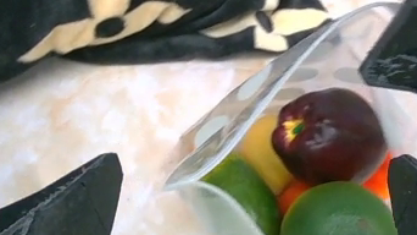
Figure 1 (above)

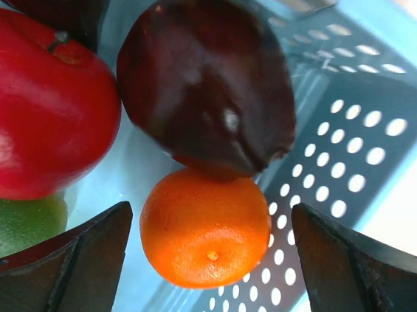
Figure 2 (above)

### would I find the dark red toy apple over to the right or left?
Left

